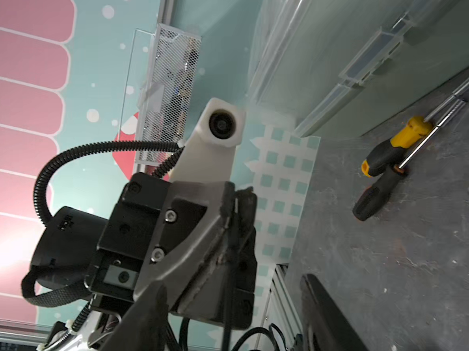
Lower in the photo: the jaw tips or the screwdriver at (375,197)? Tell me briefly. The jaw tips are lower in the photo.
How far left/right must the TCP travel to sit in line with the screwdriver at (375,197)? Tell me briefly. Probably 7.9 inches to the right.
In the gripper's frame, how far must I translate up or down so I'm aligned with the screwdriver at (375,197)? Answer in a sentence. It's 5.2 inches down in the gripper's frame.
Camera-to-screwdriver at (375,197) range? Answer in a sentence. I'd say 14.7 inches.
